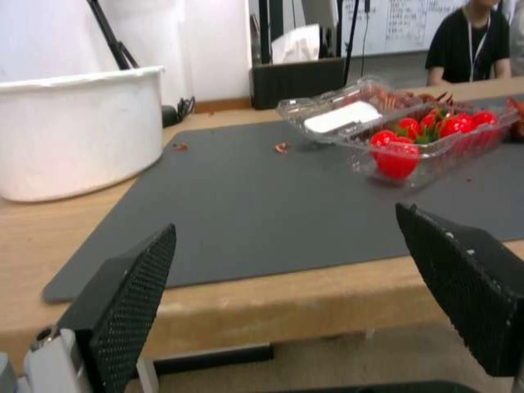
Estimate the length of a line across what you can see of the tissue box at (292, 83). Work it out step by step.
Actual size ≈ 23.3 cm
Edges: (250, 88), (342, 79)
Size in the image = √((342 − 250)² + (88 − 79)²) = 92 px
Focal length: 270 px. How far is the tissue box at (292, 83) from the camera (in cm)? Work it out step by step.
Depth = focal length × actual size / size in the image = 270 × 23.3 / 92 = 68.4 cm
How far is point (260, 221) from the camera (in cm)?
21.7
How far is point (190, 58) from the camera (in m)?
0.693
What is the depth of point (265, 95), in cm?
65.3
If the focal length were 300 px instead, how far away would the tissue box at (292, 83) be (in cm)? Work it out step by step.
Depth = focal length × actual size / size in the image = 300 × 23.3 / 92 = 76.0 cm
